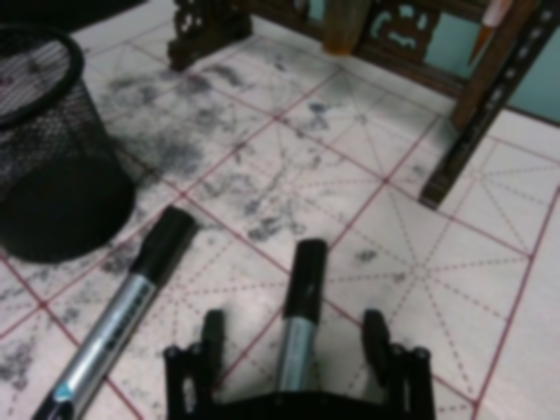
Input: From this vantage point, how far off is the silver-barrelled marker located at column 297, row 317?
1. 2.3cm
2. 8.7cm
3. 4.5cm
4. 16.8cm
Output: 4. 16.8cm
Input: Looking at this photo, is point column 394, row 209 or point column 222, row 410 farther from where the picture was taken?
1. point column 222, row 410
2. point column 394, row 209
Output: 2. point column 394, row 209
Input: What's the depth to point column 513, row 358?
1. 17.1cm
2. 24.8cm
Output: 1. 17.1cm
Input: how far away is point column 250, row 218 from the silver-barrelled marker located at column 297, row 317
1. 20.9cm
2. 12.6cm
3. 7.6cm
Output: 3. 7.6cm
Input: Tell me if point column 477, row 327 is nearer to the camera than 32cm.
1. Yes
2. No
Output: 1. Yes
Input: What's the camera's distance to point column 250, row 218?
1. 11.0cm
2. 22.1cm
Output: 2. 22.1cm
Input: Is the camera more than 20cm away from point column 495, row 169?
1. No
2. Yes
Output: 2. Yes
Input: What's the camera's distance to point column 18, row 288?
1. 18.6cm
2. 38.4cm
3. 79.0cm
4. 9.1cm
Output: 1. 18.6cm
